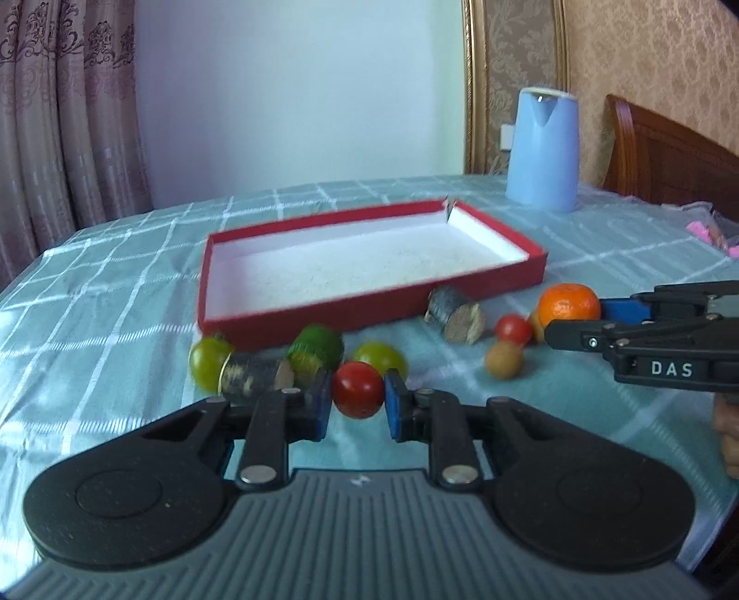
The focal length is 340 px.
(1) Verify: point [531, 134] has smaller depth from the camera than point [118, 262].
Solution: No.
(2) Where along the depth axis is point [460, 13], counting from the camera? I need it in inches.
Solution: Approximately 34.1 inches.
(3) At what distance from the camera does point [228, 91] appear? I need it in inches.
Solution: Approximately 40.0 inches.
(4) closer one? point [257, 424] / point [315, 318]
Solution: Point [257, 424].
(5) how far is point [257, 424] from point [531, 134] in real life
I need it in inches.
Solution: Approximately 25.5 inches.
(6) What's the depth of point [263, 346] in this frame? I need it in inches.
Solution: Approximately 9.3 inches.
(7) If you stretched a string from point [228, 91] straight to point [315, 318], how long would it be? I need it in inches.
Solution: Approximately 45.6 inches.
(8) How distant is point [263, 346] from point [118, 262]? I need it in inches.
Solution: Approximately 12.3 inches.
